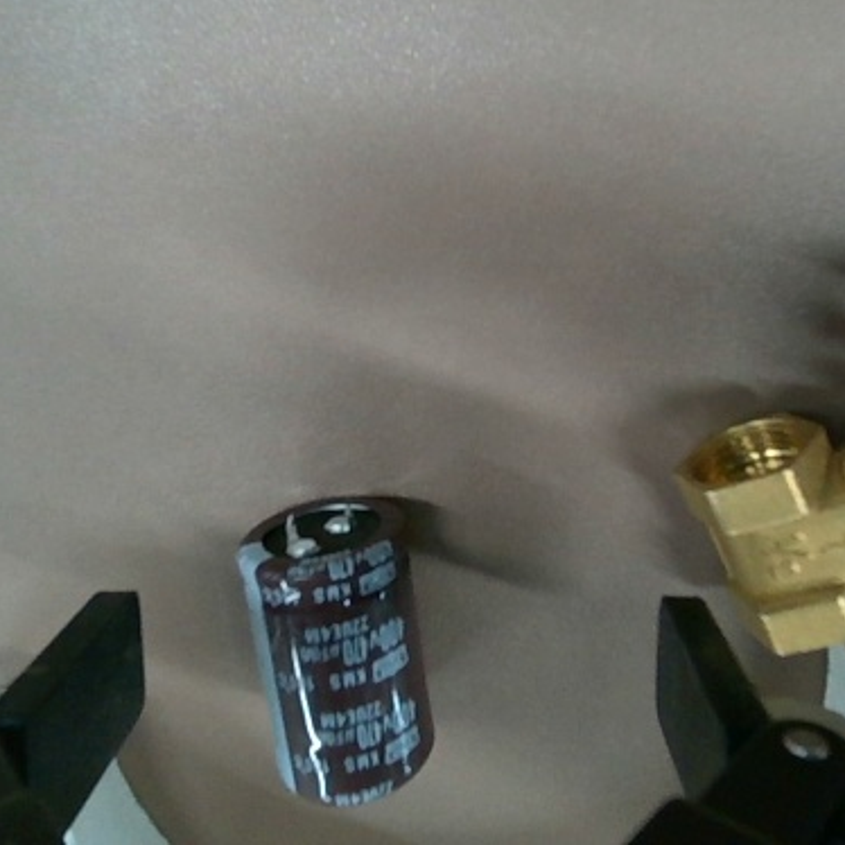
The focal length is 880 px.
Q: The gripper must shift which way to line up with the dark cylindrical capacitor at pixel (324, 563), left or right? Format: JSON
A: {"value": "left"}
